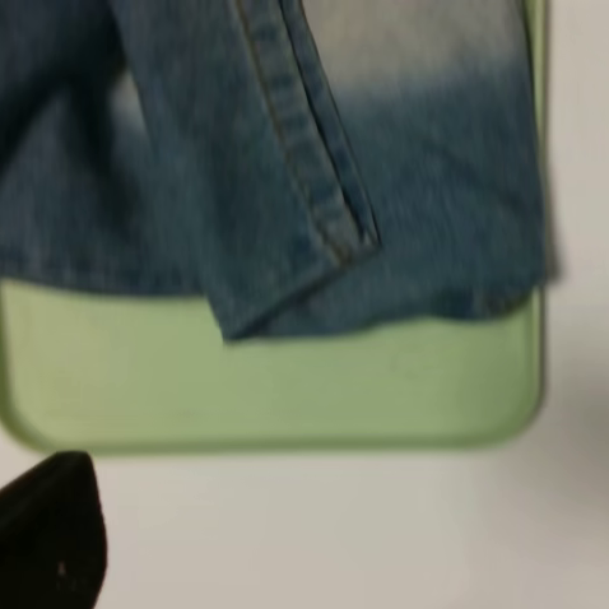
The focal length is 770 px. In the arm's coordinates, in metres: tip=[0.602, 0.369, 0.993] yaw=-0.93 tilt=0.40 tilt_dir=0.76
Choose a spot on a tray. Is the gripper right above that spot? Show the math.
Tray: at (294, 395)
Spot straight below the gripper: (419, 368)
Error right in the image: about -0.060 m
Error up in the image: about -0.013 m
Image right, in the arm's axes = (cos(yaw), sin(yaw)) = (cos(-0.93), sin(-0.93)) = (0.598, -0.802)
Image up, in the arm's axes = (-sin(yaw), cos(yaw)) = (0.802, 0.598)
Move = error right * image right + error up * image up = -0.060 * (0.598, -0.802) + (-0.013) * (0.802, 0.598) = (-0.046, 0.040) m
New position = tip + move = (0.602, 0.369) + (-0.046, 0.040) = (0.556, 0.409) m
Length of the move = sqrt((-0.046)^2 + 0.040^2) = 0.061 m
Lined up (within 0.02 m)? 0.061 >= 0.02, so no
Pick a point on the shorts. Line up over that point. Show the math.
Shorts: at (333, 166)
Spot straight below the gripper: (419, 368)
Error right in the image: about -0.035 m
Error up in the image: about 0.089 m
Image right, in the arm's axes = (cos(yaw), sin(yaw)) = (cos(-0.93), sin(-0.93)) = (0.598, -0.802)
Image up, in the arm's axes = (-sin(yaw), cos(yaw)) = (0.802, 0.598)
Move = error right * image right + error up * image up = -0.035 * (0.598, -0.802) + 0.089 * (0.802, 0.598) = (0.050, 0.081) m
New position = tip + move = (0.602, 0.369) + (0.050, 0.081) = (0.652, 0.450) m
Length of the move = sqrt(0.050^2 + 0.081^2) = 0.095 m
Lined up before the move (within 0.02 m)? 0.095 >= 0.02, so no
